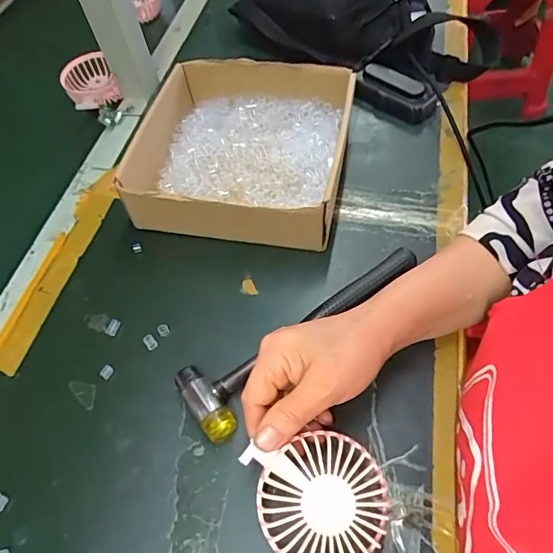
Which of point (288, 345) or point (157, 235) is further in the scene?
point (157, 235)

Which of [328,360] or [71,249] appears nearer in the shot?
[328,360]

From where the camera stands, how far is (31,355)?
408 mm

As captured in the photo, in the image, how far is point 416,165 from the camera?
502mm

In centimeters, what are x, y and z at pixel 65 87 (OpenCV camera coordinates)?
(-28.1, -25.2, 61.1)

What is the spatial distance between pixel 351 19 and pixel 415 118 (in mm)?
160

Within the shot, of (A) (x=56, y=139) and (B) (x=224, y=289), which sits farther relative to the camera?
(A) (x=56, y=139)

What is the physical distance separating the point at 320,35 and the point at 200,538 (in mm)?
576

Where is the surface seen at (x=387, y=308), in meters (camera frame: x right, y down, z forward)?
(0.080, 0.023, 0.332)

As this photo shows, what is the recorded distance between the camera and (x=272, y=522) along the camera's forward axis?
0.290 metres

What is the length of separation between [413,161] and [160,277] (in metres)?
0.300

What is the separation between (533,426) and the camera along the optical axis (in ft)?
0.818

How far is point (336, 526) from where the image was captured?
0.287m

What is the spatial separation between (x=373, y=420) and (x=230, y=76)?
0.401m

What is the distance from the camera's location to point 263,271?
44.1cm

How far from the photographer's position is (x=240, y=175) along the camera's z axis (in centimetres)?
49.9

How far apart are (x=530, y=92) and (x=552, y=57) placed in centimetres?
9.9

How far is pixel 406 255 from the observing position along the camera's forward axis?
0.422m

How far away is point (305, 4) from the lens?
0.602 metres

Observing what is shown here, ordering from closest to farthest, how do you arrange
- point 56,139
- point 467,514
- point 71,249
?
point 467,514
point 71,249
point 56,139

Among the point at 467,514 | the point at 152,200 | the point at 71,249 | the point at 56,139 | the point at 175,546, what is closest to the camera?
the point at 467,514

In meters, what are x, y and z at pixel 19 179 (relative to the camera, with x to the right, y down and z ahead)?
(-0.342, -0.128, 0.609)

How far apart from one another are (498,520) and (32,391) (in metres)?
0.359
